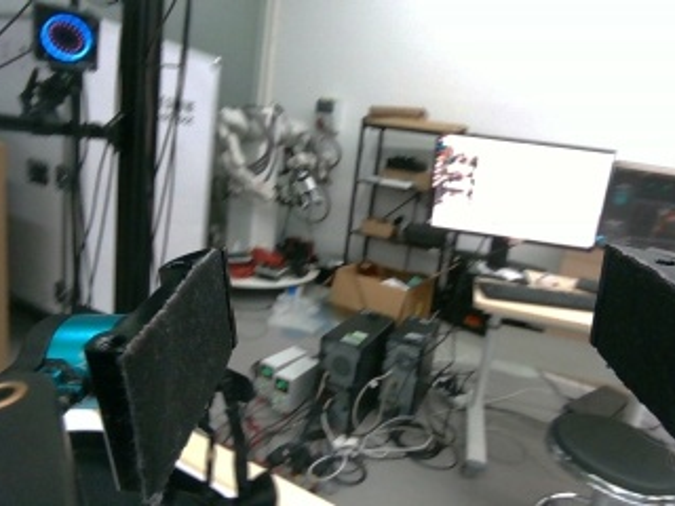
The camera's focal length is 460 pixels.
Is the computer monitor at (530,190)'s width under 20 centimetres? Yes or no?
no
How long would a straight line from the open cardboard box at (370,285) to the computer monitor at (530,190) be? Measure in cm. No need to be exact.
136
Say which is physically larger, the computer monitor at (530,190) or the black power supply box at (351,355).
computer monitor
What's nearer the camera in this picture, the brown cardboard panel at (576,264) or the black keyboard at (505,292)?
black keyboard
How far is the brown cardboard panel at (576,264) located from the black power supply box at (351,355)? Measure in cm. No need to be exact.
140
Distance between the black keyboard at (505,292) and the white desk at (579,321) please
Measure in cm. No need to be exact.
24
